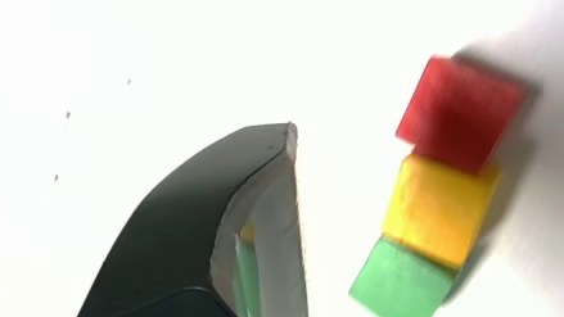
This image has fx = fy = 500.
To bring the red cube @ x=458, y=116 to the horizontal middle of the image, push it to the left.
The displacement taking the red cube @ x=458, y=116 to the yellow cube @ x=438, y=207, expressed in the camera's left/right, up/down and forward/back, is 5 mm to the left, 39 mm down and 12 mm forward.
